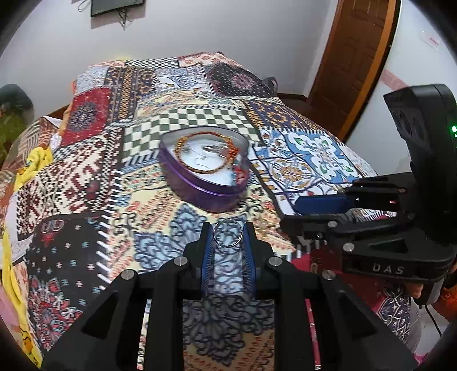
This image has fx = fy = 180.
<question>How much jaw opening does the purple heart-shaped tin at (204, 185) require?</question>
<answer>87 millimeters</answer>
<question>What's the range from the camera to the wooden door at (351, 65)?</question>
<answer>1143 millimeters</answer>
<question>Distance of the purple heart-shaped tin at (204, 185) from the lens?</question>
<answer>141 millimeters</answer>
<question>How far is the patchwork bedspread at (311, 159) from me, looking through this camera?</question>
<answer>245 millimeters</answer>
